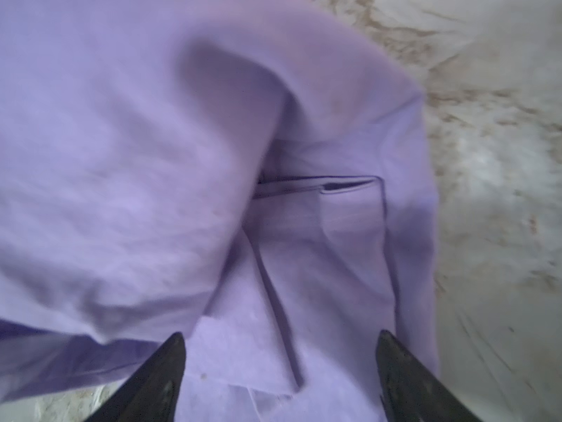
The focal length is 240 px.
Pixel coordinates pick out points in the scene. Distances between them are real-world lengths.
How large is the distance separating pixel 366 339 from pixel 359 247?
0.046m

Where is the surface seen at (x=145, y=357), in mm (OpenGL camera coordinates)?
(-96, -98, -170)

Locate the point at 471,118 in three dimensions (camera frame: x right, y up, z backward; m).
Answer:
(0.110, 0.050, -0.136)

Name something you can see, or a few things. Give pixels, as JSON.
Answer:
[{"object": "shirt", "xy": [95, 164]}]

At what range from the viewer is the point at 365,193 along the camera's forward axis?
14.0 centimetres

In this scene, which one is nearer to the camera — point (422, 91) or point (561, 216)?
point (561, 216)

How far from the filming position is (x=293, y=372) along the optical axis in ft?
0.452

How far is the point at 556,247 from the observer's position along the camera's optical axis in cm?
11.2

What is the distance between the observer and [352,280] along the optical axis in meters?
0.135

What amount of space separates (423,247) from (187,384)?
0.173 meters

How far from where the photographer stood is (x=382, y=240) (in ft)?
0.447

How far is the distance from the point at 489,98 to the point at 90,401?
35.0 centimetres

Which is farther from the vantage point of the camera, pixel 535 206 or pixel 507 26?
pixel 507 26

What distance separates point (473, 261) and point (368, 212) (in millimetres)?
56

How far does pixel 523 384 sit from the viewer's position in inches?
4.23

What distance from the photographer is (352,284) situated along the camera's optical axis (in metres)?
0.135

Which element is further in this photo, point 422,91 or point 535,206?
point 422,91

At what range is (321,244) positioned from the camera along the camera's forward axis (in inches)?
5.73
